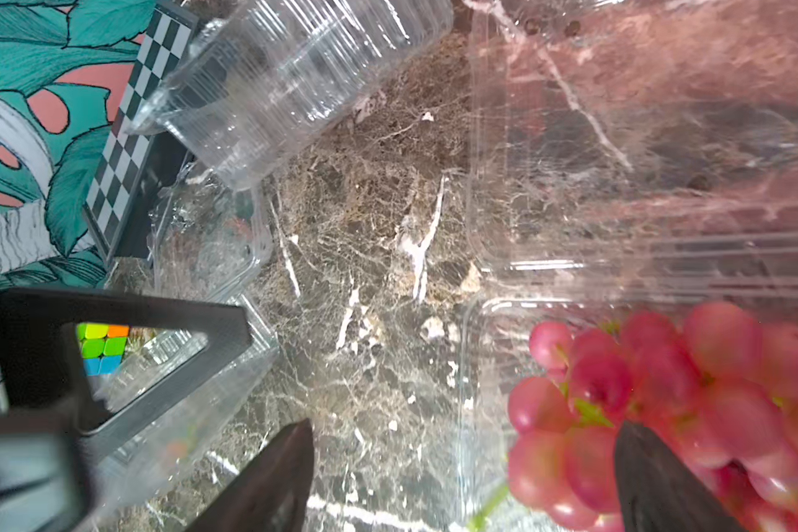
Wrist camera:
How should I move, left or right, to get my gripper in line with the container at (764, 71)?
right

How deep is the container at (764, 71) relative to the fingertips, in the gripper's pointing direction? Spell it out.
twelve centimetres

